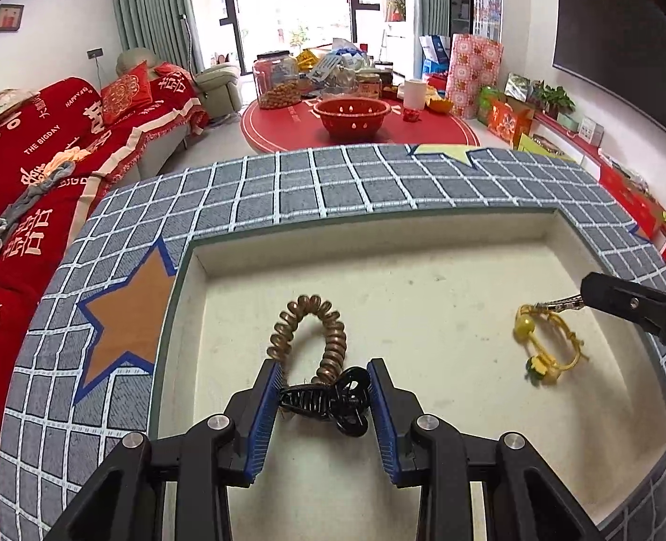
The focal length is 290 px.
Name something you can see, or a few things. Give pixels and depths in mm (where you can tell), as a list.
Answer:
- bronze coiled spiral hair tie (309, 330)
- red round rug (434, 129): 700 mm
- shallow grey-green rectangular tray (170, 318): 137 mm

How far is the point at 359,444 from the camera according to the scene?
0.386ft

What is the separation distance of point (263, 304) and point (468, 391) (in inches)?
5.13

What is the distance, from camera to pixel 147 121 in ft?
3.752

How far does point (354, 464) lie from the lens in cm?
11.1

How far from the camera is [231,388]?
5.53 inches

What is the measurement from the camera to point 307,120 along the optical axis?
0.760 m

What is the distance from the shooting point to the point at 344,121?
0.582 m

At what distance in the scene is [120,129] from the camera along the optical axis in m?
1.035

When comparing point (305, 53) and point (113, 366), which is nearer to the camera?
point (113, 366)

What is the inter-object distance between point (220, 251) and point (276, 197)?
0.102 metres

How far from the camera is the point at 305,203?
255mm

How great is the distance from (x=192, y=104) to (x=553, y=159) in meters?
2.051

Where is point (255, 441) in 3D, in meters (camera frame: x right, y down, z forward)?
(-0.022, 0.048, 0.070)

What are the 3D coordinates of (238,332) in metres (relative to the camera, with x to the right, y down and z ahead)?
(-0.056, 0.036, 0.164)

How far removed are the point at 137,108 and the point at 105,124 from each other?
0.269 meters

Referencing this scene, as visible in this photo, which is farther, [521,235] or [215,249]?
[521,235]

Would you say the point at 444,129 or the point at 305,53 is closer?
the point at 444,129
